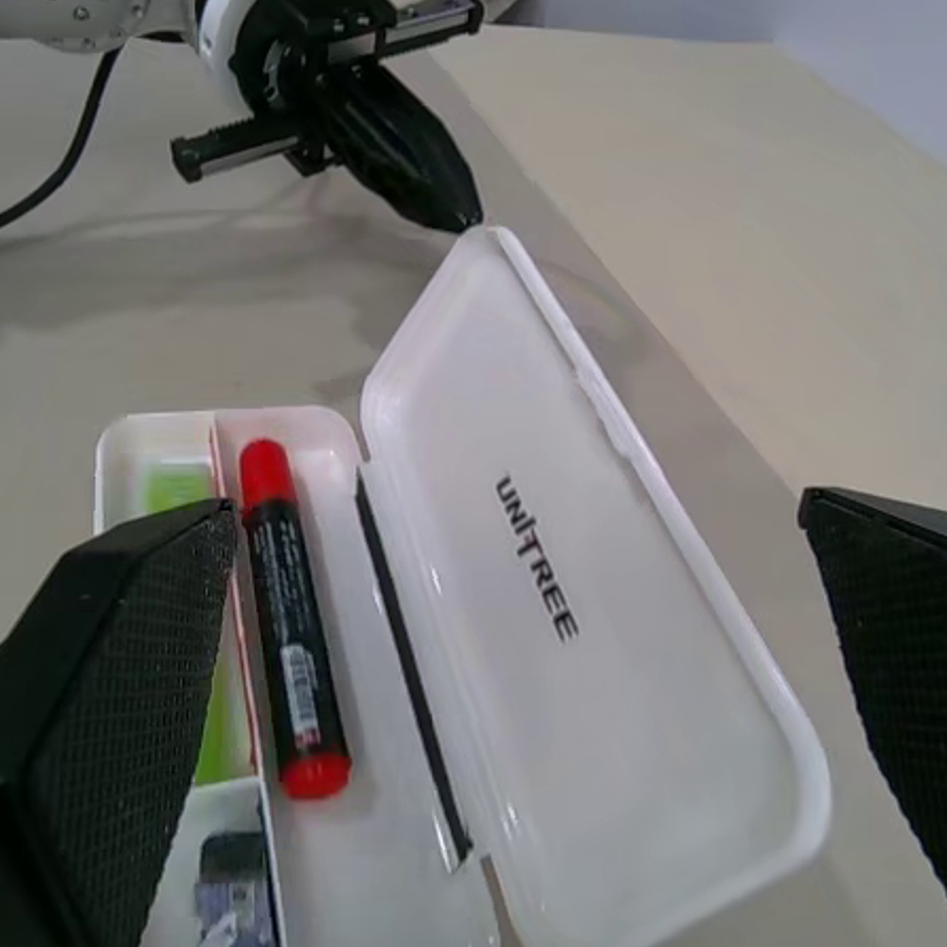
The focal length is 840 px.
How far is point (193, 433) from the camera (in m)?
0.285
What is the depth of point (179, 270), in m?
0.358
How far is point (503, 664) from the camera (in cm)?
22.0
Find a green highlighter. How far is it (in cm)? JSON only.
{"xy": [176, 486], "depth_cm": 27.7}
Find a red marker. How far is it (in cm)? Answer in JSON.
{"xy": [308, 729], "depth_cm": 22.2}
